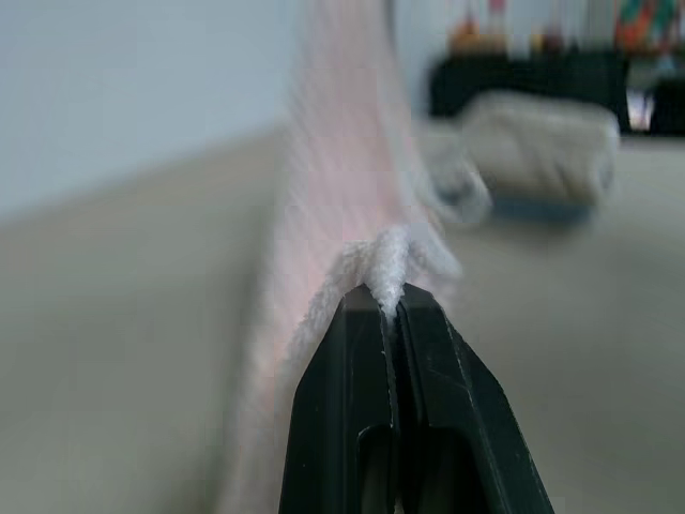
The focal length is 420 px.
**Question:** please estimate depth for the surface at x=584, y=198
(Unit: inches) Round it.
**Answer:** 15in.

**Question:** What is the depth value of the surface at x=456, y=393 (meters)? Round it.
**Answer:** 0.06m.

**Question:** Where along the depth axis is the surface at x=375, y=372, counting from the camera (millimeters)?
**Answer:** 64mm.

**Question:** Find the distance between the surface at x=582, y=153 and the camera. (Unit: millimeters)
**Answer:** 377mm.

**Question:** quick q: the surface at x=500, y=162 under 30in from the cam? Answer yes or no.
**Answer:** Yes.

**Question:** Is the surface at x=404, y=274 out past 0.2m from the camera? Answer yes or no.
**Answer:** No.

